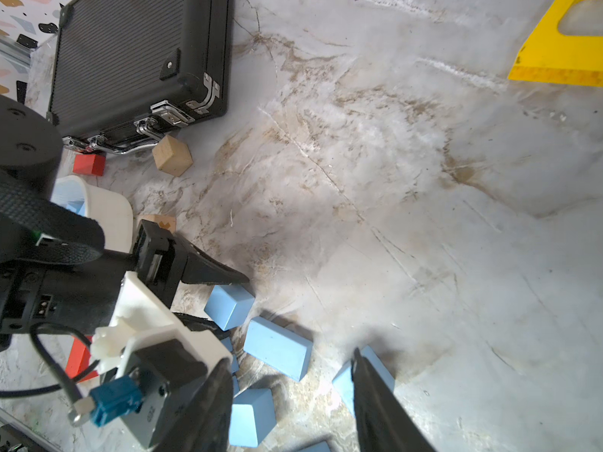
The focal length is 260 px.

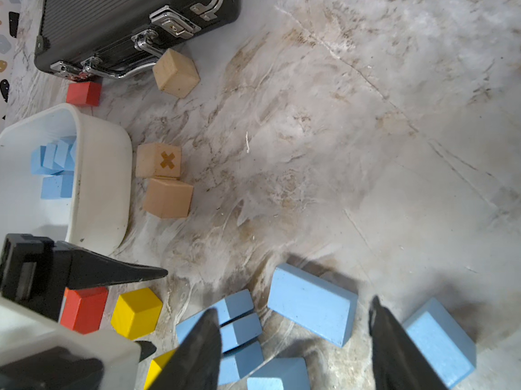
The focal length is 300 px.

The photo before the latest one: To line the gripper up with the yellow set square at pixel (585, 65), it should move 6.9 in right and 3.9 in up.
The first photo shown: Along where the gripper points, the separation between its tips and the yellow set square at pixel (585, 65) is 4.7 in.
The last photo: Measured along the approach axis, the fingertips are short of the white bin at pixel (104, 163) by 8.3 in.
